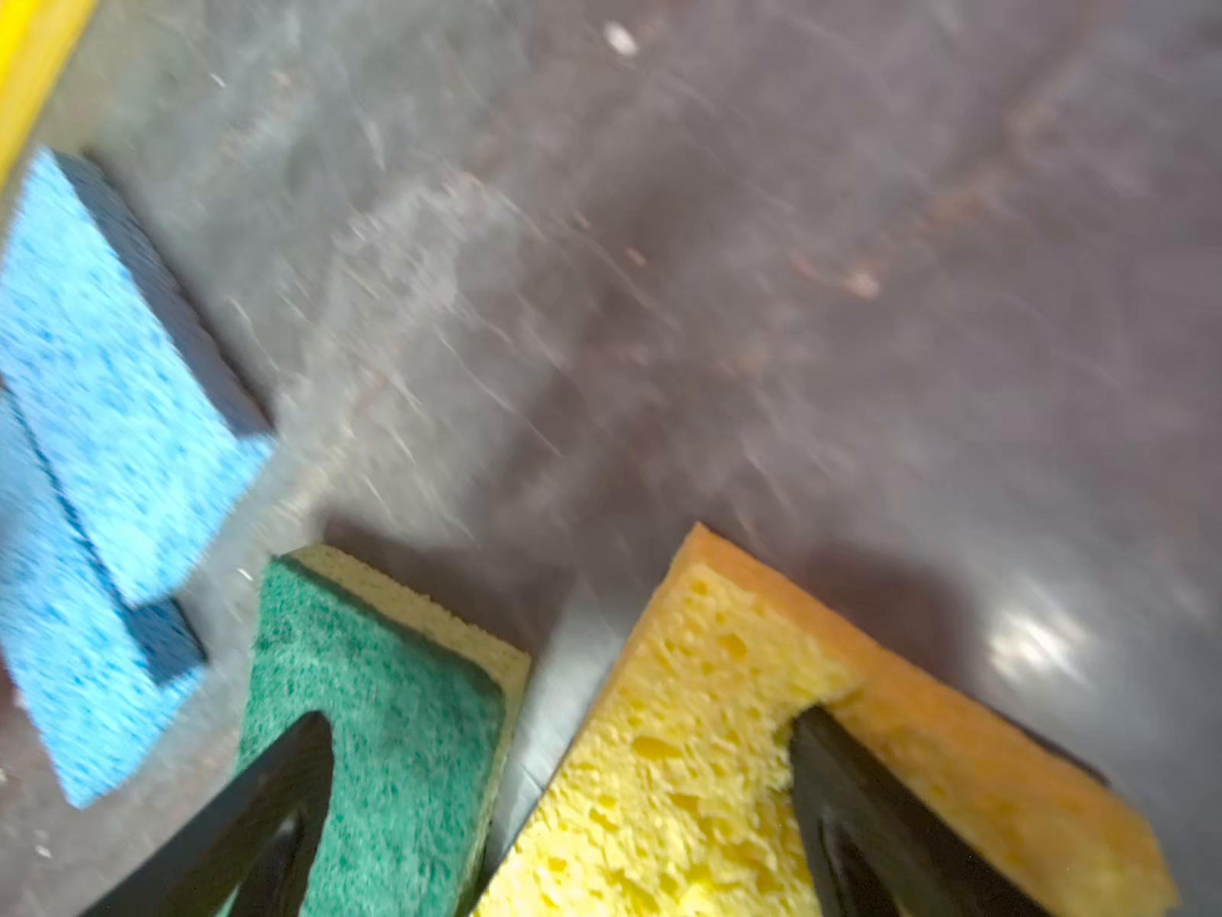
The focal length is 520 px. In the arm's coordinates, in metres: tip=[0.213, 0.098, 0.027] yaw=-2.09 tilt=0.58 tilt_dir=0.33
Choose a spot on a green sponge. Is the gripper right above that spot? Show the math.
Green sponge: at (384, 716)
Where the gripper would land: (585, 685)
Gap right in the image ≈ -0.039 m
Gap up in the image ≈ -0.006 m
Image right, in the arm's axes = (cos(yaw), sin(yaw)) = (cos(-2.09), sin(-2.09)) = (-0.496, -0.868)
Image up, in the arm's axes = (-sin(yaw), cos(yaw)) = (0.868, -0.496)
Move = gap right × image right + gap up × image up = -0.039 × (-0.496, -0.868) + (-0.006) × (0.868, -0.496) = (0.014, 0.037) m
New position = tip + move = (0.213, 0.098) + (0.014, 0.037) = (0.227, 0.135) m
Length of the move = √(0.014² + 0.037²) = 0.040 m
Lined up (within 0.02 m)? 0.040 ≥ 0.02, so no
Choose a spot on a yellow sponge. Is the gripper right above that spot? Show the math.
Yellow sponge: at (686, 731)
Where the gripper would land: (585, 685)
Gap right in the image ≈ 0.024 m
Gap up in the image ≈ 0.004 m
Image right, in the arm's axes = (cos(yaw), sin(yaw)) = (cos(-2.09), sin(-2.09)) = (-0.496, -0.868)
Image up, in the arm's axes = (-sin(yaw), cos(yaw)) = (0.868, -0.496)
Move = gap right × image right + gap up × image up = 0.024 × (-0.496, -0.868) + 0.004 × (0.868, -0.496) = (-0.008, -0.023) m
New position = tip + move = (0.213, 0.098) + (-0.008, -0.023) = (0.205, 0.075) m
Length of the move = √((-0.008)² + (-0.023)²) = 0.024 m
Lined up (within 0.02 m)? 0.024 ≥ 0.02, so no
